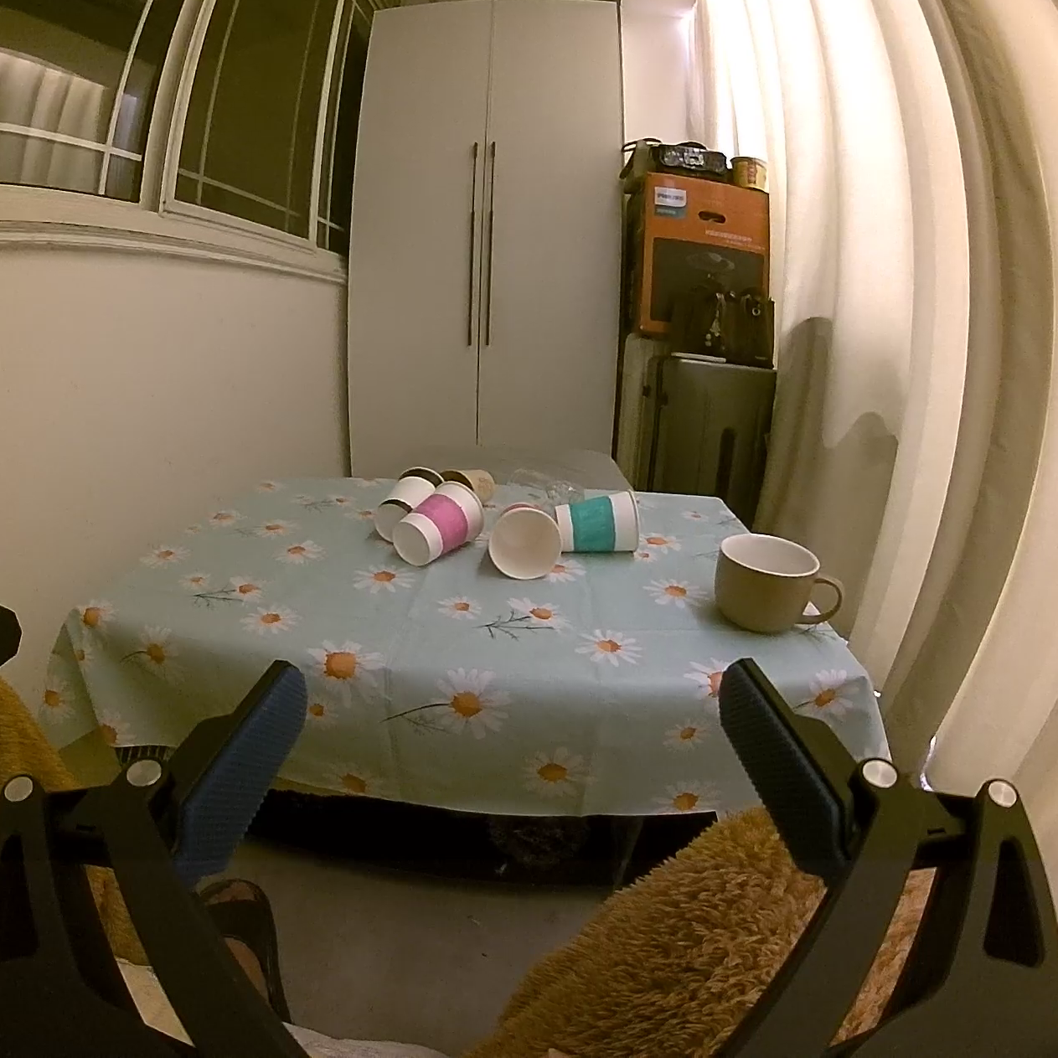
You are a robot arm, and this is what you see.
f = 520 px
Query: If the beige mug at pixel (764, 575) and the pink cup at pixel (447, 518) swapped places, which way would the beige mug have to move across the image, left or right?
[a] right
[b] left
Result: b
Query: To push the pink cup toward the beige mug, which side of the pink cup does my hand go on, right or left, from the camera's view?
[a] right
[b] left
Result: b
